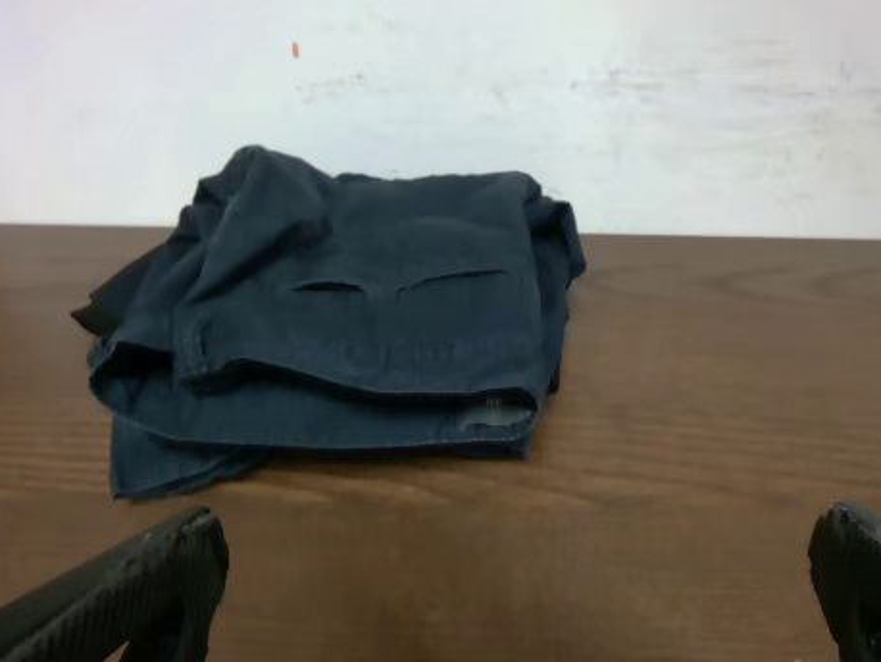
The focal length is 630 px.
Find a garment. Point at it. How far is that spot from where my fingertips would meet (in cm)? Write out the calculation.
Where the fingertips would meet: pixel (516, 538), depth ~ 9.5 cm
Garment: pixel (335, 322), depth ~ 30.7 cm
Forward = object depth - fingertip depth = 30.7 - 9.5 = 21.2 cm
Right of the fingertips ~ -9.1 cm
Down from the fingertips ~ -3.1 cm
Straight-line distance = sqrt(forward**2 + right**2 + down**2) = sqrt(21.2**2 + (-9.1)**2 + (-3.1)**2) = 23.3 cm
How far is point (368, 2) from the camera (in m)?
0.520
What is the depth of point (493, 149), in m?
0.583
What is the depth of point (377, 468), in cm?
34.0
